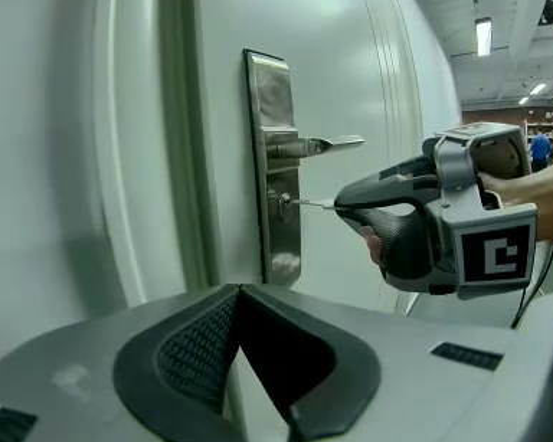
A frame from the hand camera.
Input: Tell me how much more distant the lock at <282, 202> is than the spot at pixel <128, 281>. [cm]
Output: Approx. 9.3 cm
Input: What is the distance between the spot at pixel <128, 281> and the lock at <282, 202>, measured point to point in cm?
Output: Approx. 19.8 cm
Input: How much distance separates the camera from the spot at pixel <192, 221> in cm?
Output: Approx. 22.1 cm
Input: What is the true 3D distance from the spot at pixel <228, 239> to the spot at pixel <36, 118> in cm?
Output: Approx. 23.0 cm
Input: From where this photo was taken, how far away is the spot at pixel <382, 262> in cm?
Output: Approx. 19.3 cm
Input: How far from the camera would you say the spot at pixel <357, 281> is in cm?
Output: Approx. 54.1 cm
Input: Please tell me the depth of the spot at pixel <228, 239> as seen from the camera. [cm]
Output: Approx. 24.0 cm
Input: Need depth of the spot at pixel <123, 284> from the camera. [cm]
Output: Approx. 18.3 cm
